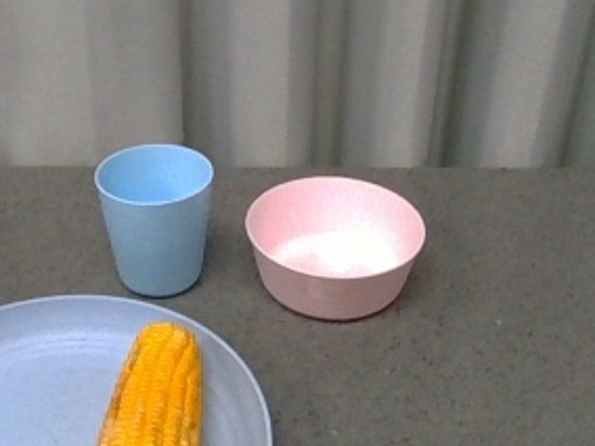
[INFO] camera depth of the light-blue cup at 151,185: 58.1 cm.
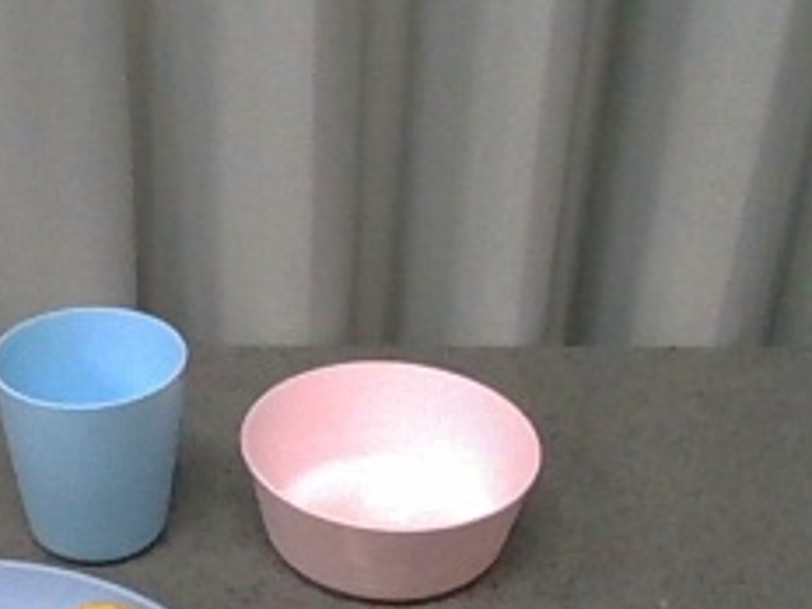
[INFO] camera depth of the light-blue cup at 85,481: 53.8 cm.
